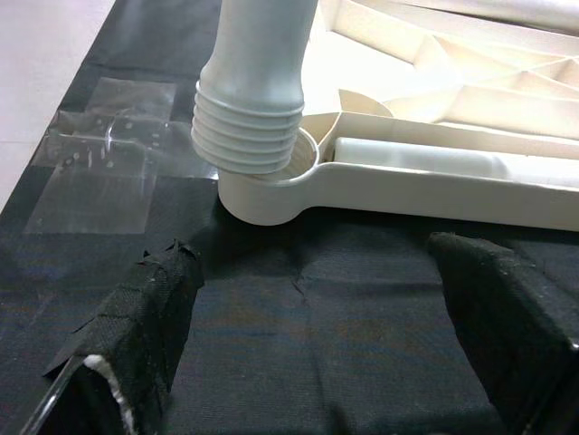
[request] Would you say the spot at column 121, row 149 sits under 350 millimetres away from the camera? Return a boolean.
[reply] true
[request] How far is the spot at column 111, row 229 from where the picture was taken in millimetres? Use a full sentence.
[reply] The distance from the camera to the spot at column 111, row 229 comes out to 189 millimetres.
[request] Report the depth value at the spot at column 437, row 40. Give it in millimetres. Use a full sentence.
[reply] Relative to the camera, the spot at column 437, row 40 sits at a depth of 310 millimetres.
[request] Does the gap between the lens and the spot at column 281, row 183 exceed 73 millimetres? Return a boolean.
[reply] true
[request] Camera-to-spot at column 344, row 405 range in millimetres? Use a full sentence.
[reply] The spot at column 344, row 405 lies at roughly 155 millimetres from the camera.
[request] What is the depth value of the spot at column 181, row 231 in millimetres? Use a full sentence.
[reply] The depth of the spot at column 181, row 231 is 194 millimetres.
